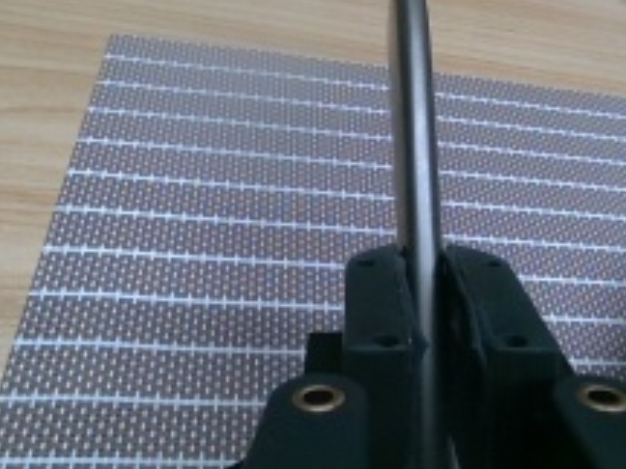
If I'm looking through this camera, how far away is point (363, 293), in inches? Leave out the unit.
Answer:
3.6
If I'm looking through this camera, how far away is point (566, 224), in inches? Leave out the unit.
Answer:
7.1
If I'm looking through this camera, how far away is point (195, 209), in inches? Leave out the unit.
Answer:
6.5
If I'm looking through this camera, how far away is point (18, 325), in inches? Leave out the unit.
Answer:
5.4
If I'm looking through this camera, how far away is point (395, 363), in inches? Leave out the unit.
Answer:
3.0
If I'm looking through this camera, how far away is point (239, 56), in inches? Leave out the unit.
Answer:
8.3
